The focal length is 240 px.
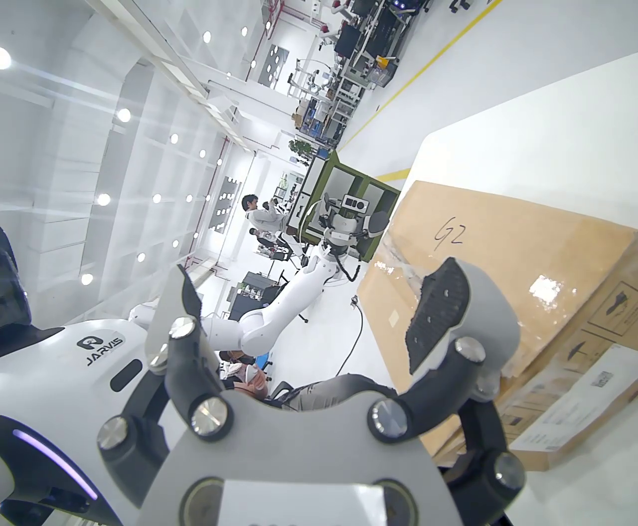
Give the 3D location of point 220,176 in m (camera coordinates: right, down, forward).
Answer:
(-2.704, -2.357, 6.968)

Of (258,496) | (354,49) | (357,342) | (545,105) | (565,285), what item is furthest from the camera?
(354,49)

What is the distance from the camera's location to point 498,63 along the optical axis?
1.54 m

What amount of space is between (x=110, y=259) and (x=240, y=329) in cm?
559.0

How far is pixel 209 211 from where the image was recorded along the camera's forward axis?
22.804ft

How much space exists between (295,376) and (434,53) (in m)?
4.29

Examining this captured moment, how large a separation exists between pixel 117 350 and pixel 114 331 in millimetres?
50

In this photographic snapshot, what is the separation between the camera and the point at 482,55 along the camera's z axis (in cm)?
176.1

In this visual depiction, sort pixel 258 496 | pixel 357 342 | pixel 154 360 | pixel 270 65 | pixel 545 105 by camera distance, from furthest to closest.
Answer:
pixel 270 65 > pixel 357 342 > pixel 545 105 > pixel 154 360 > pixel 258 496

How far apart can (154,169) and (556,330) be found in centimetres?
635.8

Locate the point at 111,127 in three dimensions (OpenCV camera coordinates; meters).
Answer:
(-3.436, -2.228, 3.874)

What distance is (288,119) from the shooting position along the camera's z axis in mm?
6255

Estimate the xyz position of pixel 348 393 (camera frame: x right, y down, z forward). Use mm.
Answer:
(156, 588, 1003)

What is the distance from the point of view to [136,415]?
0.211ft

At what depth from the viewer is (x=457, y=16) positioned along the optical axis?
236.2 centimetres

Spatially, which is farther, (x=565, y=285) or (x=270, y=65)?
(x=270, y=65)

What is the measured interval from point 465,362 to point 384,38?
546.1cm

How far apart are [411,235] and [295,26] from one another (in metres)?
8.00

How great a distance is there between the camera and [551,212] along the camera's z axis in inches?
6.71

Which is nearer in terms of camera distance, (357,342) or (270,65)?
(357,342)

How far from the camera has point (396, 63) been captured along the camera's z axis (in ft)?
12.70

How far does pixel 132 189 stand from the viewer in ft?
15.39

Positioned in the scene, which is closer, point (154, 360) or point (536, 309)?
point (154, 360)
